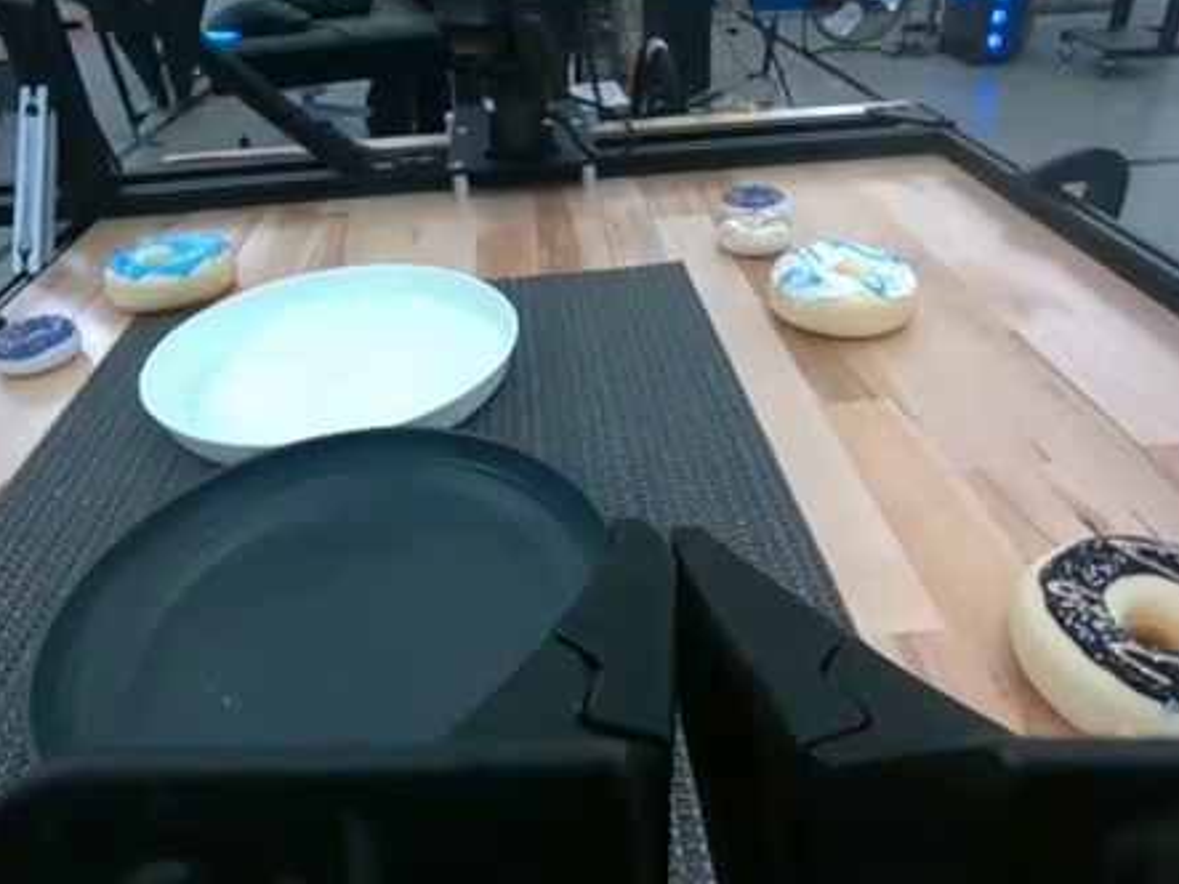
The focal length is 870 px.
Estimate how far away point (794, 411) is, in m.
0.426
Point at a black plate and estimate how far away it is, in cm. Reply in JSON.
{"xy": [320, 605], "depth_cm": 31.8}
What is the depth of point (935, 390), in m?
0.434
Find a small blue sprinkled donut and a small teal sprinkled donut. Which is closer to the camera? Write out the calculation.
Small blue sprinkled donut: at (35, 342), depth ≈ 49.8 cm
Small teal sprinkled donut: at (171, 270), depth ≈ 54.9 cm
Depths: 49.8 < 54.9
Closer to the camera: small blue sprinkled donut
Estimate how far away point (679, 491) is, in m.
0.377
